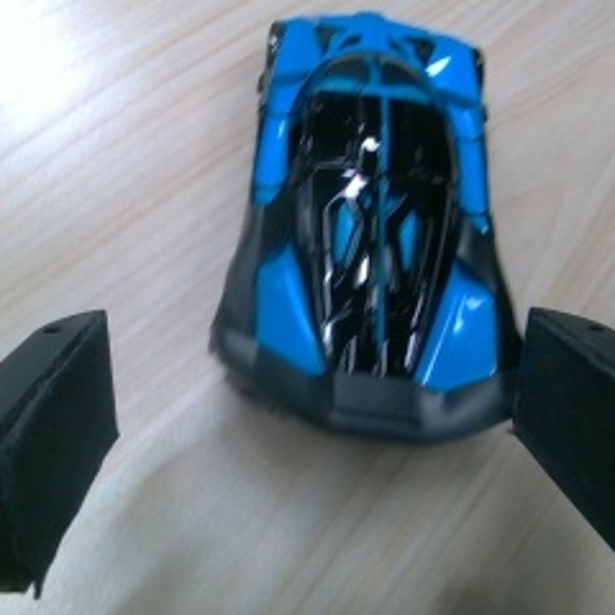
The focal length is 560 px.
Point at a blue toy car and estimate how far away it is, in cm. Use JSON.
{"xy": [365, 331], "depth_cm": 12.0}
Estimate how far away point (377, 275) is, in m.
0.125
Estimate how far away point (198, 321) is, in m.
0.150
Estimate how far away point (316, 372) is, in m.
0.113
